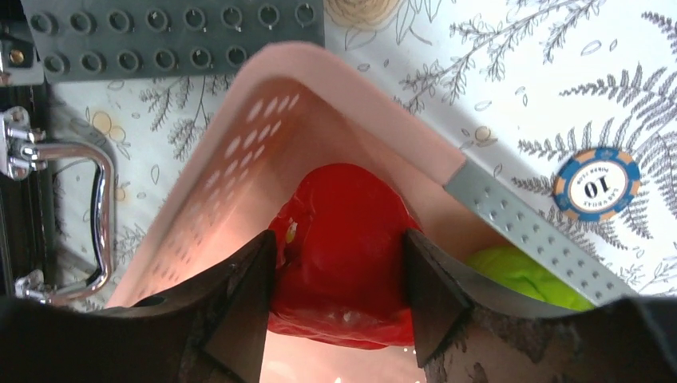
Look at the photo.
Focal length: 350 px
Q: When you look at this photo, can you tell me which of the two, pixel [633, 347] or pixel [500, 89], is positioned farther away from the camera that took it?
A: Pixel [500, 89].
Q: When you look at this photo, can you tell me which of the two, pixel [181, 80] or pixel [287, 253], is positioned farther away from the camera that took it?
A: Pixel [181, 80].
Q: When you look at this photo, can you tell me which of the two, pixel [267, 56] or pixel [261, 175], is positioned farther away from the camera that took it?
A: Pixel [261, 175].
Q: Less than 8 centimeters between the lens and pixel [129, 70]? Answer yes or no.
A: No.
